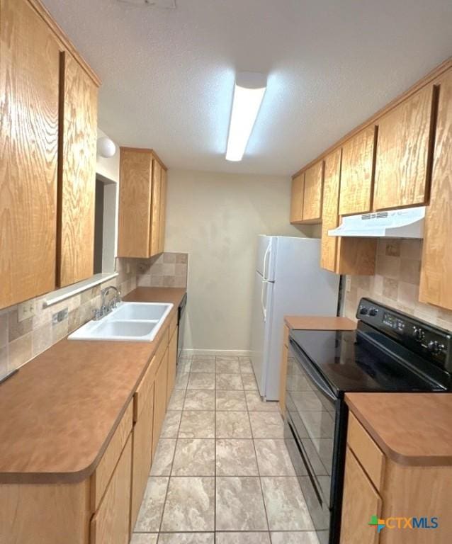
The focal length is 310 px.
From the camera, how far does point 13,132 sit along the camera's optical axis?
0.94 metres

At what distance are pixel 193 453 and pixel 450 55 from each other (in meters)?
2.64

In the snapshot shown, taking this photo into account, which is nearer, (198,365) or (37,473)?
(37,473)

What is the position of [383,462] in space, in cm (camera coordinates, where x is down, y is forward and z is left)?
(64, 106, -53)

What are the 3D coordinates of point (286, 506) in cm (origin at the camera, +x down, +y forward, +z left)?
(137, 184, -35)

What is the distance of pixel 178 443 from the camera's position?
7.73ft

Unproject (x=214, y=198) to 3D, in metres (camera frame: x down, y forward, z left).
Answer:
(-0.91, 3.88, 0.14)

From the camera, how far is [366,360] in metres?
1.80

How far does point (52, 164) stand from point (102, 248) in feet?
5.93

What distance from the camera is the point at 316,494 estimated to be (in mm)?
1602

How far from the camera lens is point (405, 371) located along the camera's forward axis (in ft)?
5.38

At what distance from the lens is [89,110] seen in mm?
1452

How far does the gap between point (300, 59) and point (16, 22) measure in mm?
1028

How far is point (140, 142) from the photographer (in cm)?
267

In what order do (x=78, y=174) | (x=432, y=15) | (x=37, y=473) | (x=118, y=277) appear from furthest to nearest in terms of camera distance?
(x=118, y=277)
(x=78, y=174)
(x=432, y=15)
(x=37, y=473)

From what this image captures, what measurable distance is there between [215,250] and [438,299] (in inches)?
112

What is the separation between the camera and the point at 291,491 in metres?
1.95

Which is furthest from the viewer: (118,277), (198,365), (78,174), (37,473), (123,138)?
(198,365)

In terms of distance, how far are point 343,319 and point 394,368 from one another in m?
1.06

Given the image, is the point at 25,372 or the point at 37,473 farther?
the point at 25,372

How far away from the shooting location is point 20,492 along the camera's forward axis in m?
0.89

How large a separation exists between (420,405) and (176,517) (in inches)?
55.6

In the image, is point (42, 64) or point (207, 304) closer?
point (42, 64)
